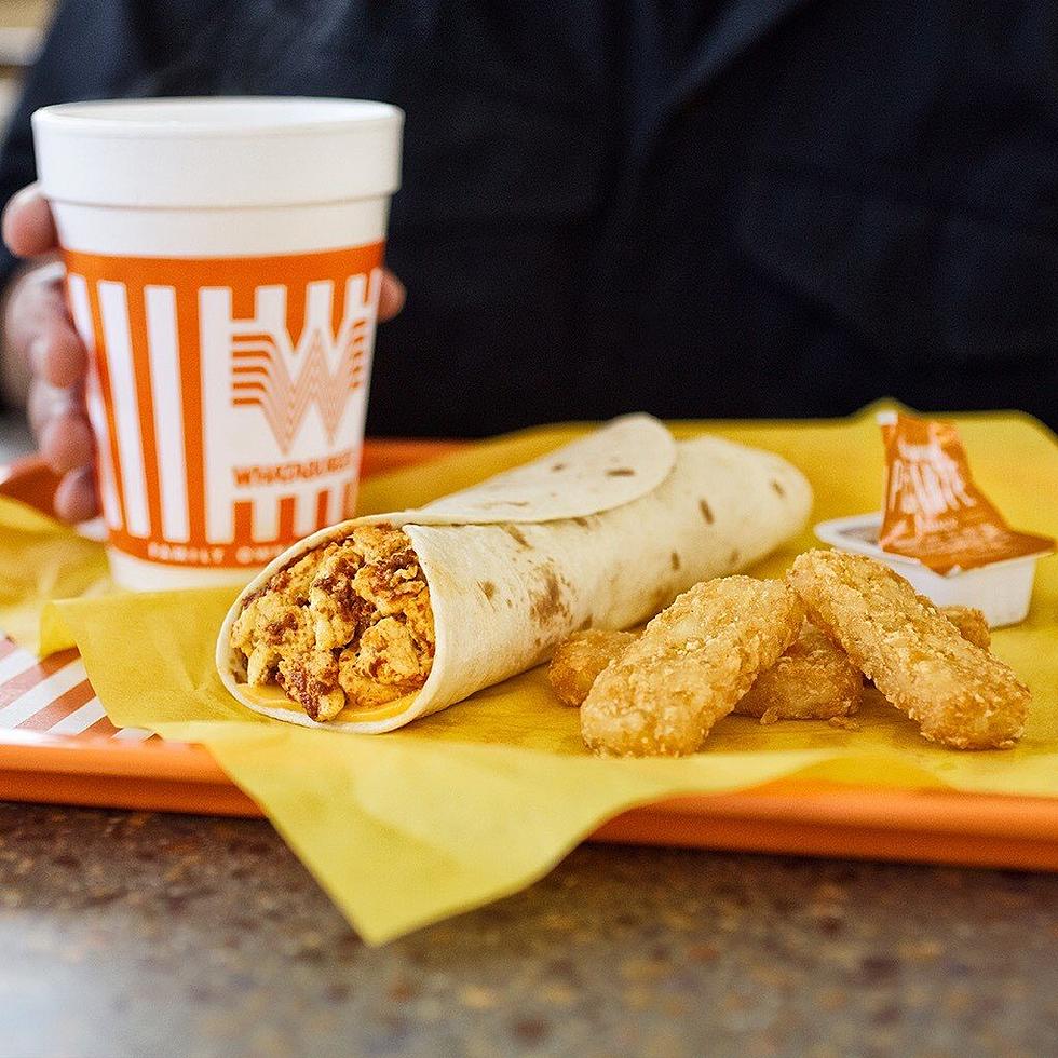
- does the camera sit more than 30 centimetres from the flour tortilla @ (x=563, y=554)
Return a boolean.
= true
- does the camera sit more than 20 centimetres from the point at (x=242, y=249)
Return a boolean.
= true
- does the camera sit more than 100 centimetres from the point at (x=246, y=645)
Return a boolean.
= false
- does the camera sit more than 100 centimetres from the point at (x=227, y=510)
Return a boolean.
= false
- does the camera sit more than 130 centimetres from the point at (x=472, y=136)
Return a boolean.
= false
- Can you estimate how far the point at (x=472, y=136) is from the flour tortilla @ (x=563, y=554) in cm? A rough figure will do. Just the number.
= 24
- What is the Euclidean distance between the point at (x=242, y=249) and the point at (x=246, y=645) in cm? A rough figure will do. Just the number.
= 9
